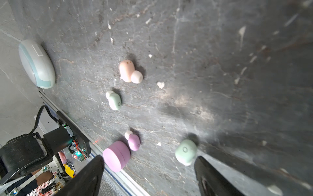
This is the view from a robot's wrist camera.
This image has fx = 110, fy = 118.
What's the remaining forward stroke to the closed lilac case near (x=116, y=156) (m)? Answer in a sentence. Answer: In the gripper's forward direction, the gap from the tips to the closed lilac case near (x=116, y=156) measures 0.050 metres.
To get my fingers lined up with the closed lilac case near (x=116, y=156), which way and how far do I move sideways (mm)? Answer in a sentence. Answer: Measured sideways from the fingers, the position of the closed lilac case near (x=116, y=156) is 50 millimetres left.
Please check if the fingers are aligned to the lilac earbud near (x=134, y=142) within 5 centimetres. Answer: Yes.
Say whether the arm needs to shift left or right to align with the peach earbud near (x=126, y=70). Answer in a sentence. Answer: Measured against the claw, the peach earbud near (x=126, y=70) lies left.
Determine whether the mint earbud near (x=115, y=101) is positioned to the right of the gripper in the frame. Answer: No.
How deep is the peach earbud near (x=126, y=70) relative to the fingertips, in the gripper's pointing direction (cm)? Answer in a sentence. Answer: The peach earbud near (x=126, y=70) lies ahead of the gripper tips, along the gripper axis, by 4.8 centimetres.
